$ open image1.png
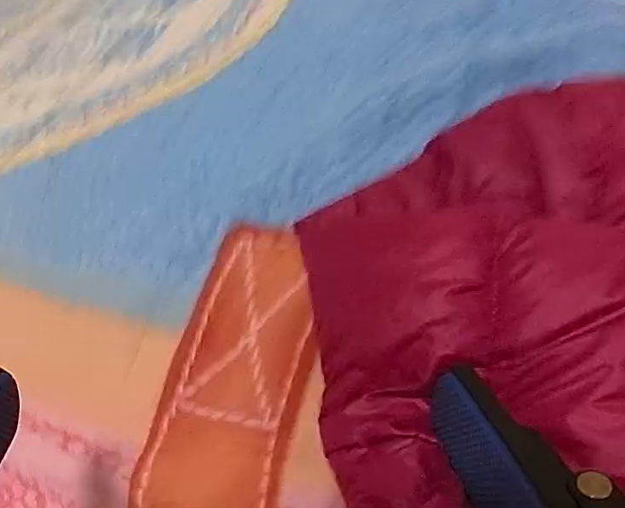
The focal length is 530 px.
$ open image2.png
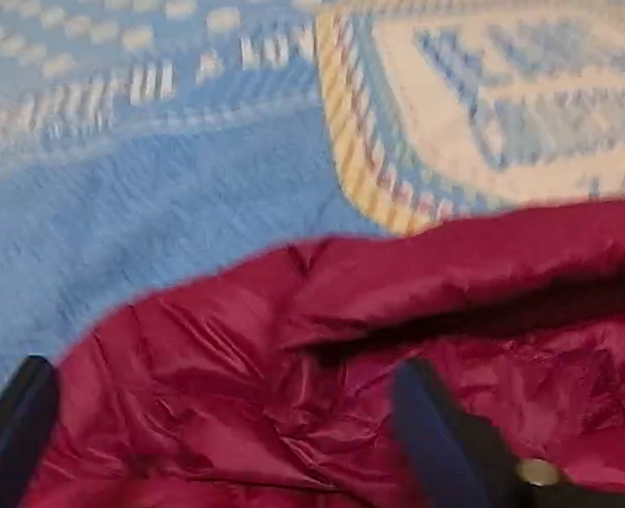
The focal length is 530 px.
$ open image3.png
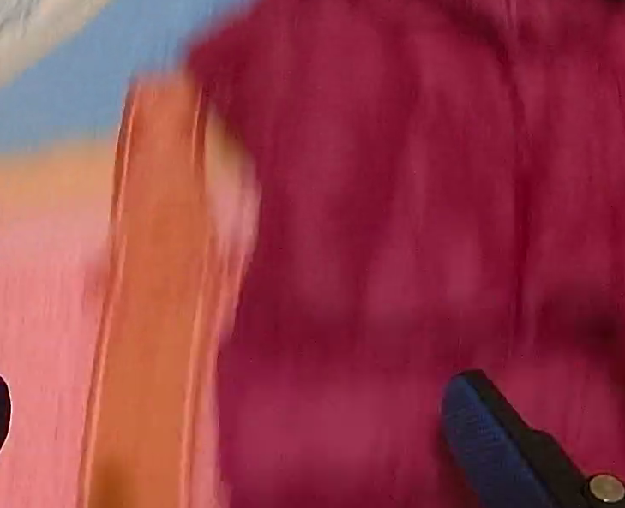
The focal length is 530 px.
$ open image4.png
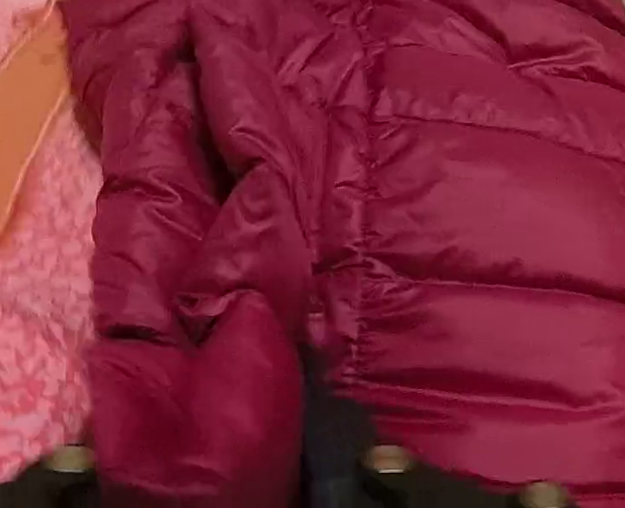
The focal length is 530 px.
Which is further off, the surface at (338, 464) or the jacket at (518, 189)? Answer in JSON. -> {"answer": "jacket at (518, 189)"}
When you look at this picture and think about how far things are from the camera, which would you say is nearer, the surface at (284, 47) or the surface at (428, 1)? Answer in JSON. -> {"answer": "surface at (284, 47)"}
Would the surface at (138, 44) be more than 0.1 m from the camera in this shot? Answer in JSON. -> {"answer": true}
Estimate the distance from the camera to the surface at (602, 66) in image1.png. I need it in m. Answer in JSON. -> {"answer_m": 0.215}
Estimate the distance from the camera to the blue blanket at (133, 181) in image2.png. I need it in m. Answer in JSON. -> {"answer_m": 0.274}
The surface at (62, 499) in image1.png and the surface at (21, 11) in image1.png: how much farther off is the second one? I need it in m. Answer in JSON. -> {"answer_m": 0.314}
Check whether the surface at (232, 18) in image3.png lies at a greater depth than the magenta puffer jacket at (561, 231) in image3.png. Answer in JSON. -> {"answer": true}
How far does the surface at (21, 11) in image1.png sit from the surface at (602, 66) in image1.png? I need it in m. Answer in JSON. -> {"answer_m": 0.530}
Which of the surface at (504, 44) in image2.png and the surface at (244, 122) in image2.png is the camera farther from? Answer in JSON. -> {"answer": "surface at (504, 44) in image2.png"}
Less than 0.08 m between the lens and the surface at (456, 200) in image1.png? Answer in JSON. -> {"answer": false}
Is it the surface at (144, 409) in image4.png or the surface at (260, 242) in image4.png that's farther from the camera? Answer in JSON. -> {"answer": "surface at (260, 242) in image4.png"}
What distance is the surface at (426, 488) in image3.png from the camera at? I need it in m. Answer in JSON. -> {"answer_m": 0.131}
